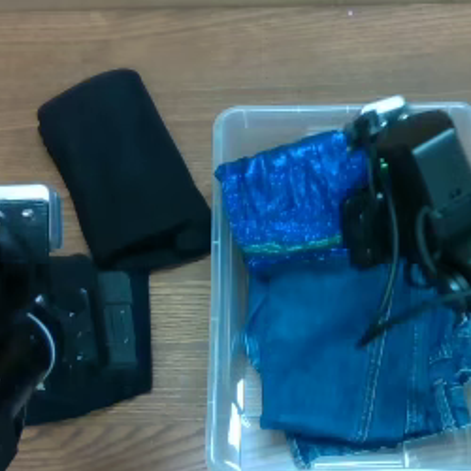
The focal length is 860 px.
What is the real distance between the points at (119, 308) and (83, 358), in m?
0.042
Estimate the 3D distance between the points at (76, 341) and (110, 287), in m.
0.044
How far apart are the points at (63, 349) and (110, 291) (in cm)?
5.1
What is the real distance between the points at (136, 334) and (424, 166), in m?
0.234
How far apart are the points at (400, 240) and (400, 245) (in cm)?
0.6
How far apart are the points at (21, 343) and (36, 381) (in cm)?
2.5
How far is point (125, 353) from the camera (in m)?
0.601
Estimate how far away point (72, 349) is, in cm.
57.9
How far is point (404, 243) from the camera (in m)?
0.698
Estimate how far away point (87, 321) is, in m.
0.572
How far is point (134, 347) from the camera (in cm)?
60.0
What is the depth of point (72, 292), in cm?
56.5
